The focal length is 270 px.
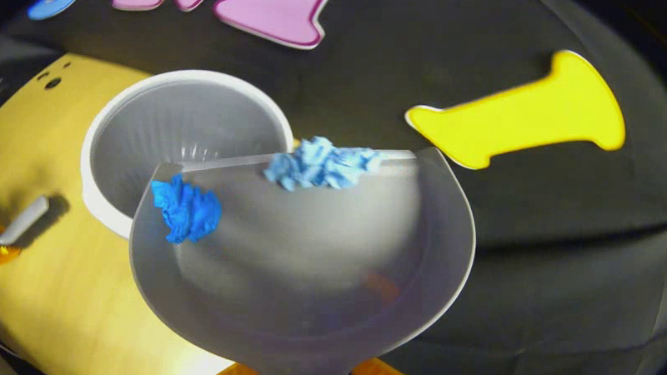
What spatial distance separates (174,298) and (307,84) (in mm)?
364

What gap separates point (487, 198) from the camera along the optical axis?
0.468m

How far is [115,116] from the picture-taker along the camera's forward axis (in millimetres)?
224

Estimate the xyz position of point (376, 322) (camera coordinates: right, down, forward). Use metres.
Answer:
(0.028, 0.089, 0.137)

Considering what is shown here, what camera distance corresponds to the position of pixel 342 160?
0.182m

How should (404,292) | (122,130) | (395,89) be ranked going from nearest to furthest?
(404,292)
(122,130)
(395,89)

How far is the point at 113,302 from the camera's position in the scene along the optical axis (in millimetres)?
292

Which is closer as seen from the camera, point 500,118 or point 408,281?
point 408,281

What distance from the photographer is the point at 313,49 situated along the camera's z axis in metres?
0.310

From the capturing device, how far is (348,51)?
11.73 inches

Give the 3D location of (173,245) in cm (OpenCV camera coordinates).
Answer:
(-10.7, 4.1, 15.2)

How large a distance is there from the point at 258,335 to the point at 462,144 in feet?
1.272

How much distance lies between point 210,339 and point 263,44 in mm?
386

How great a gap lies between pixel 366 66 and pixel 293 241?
0.897ft

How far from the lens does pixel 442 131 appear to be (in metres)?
0.369

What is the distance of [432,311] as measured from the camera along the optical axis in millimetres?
118

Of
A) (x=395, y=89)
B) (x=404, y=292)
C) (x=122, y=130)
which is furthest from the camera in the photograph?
(x=395, y=89)

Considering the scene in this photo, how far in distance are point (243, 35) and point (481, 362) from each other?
865 mm

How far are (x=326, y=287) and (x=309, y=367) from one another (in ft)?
0.213

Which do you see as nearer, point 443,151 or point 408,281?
point 408,281

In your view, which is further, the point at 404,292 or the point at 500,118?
the point at 500,118

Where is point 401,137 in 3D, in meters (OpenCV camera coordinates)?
(0.112, -0.097, 0.424)

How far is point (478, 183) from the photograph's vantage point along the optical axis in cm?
44.2
